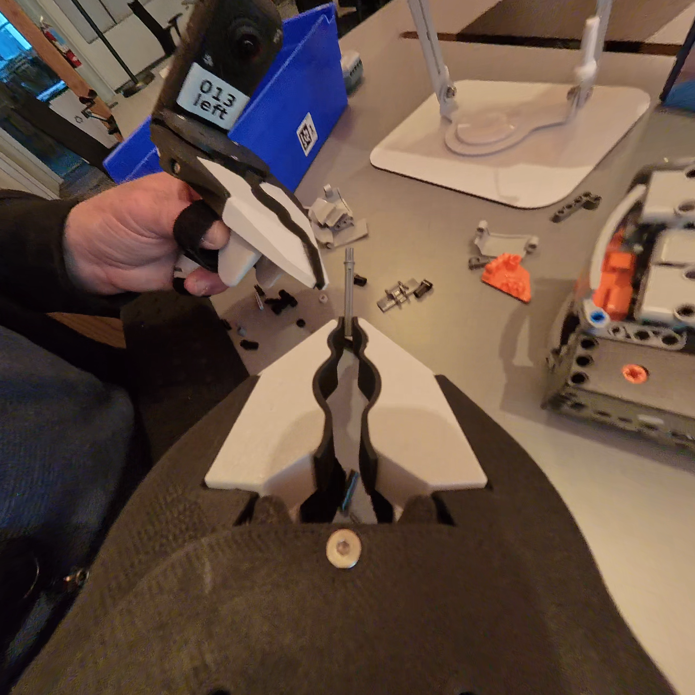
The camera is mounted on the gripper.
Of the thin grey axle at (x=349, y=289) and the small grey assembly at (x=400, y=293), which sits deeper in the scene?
The small grey assembly
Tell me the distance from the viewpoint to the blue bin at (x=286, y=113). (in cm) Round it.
33 cm
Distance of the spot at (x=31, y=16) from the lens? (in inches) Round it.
152 in
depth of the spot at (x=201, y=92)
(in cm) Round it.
19 cm
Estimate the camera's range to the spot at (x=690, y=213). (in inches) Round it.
4 in
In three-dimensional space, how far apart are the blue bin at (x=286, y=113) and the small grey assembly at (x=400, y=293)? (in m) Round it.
0.26 m
